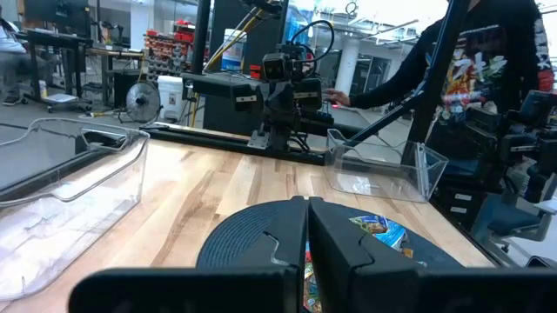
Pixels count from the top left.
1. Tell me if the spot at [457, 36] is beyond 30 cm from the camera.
yes
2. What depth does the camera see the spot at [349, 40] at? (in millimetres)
The spot at [349, 40] sits about 4197 mm away.
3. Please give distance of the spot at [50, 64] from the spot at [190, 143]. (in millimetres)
It's about 4349 mm.
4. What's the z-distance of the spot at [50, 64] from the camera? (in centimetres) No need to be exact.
Roughly 373 cm from the viewpoint.
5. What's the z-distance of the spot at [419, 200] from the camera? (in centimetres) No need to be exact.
The depth is 58 cm.
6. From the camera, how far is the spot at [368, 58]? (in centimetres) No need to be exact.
427 cm or so.
